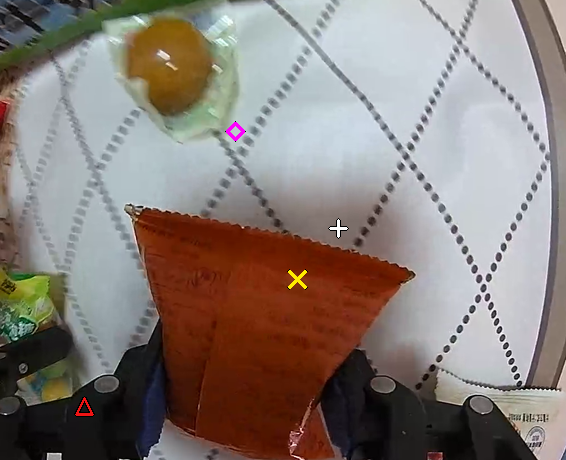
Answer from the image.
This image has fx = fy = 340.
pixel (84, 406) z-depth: 6.2 cm.
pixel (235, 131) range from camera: 13.0 cm.
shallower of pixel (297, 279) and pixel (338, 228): Pixel (297, 279).
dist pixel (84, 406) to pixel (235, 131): 10.8 cm.
